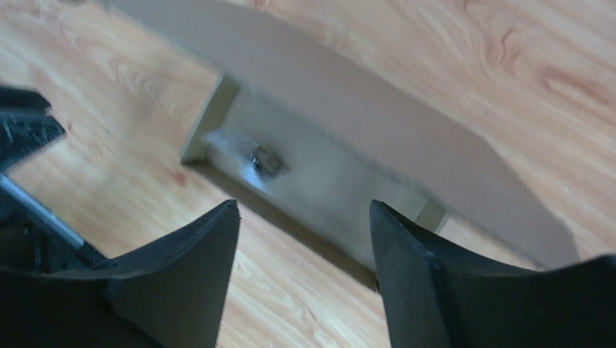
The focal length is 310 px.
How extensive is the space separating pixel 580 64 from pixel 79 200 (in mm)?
457

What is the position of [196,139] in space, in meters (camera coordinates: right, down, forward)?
(-0.096, -0.029, 0.275)

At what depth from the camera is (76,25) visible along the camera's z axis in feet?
0.998

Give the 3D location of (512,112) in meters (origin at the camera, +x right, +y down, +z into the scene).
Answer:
(0.162, -0.047, 0.241)

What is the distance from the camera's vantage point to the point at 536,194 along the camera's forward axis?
0.241 m

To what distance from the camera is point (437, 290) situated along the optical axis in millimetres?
71

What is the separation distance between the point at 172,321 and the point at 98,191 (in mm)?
292

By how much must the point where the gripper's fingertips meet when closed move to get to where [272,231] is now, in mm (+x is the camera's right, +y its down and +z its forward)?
(-24, 36, 132)

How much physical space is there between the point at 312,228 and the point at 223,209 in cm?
15.5

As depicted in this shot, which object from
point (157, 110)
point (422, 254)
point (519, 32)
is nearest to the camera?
point (422, 254)

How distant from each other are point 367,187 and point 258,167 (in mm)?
94

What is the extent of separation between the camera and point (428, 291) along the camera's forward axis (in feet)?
0.254

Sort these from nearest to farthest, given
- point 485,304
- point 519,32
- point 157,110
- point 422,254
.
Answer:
point 485,304, point 422,254, point 519,32, point 157,110

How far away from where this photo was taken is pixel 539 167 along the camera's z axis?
239 mm

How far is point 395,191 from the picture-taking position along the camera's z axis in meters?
0.260

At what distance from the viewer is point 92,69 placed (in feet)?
0.997

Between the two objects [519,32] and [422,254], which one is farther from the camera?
[519,32]

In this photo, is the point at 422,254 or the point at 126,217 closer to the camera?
the point at 422,254

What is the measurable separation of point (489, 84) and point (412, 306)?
0.722ft

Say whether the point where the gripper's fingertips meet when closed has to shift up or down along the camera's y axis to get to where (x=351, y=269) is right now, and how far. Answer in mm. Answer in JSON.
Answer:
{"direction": "down", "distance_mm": 63}

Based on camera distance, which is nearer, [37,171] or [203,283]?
[203,283]

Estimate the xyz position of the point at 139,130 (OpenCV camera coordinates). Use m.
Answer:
(-0.160, -0.040, 0.298)

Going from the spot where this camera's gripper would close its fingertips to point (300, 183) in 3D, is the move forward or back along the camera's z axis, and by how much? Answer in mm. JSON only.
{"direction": "forward", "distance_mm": 124}

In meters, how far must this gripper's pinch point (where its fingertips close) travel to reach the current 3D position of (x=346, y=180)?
0.125

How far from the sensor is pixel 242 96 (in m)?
0.279

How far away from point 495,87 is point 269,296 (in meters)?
0.259

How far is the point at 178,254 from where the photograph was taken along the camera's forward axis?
83 mm
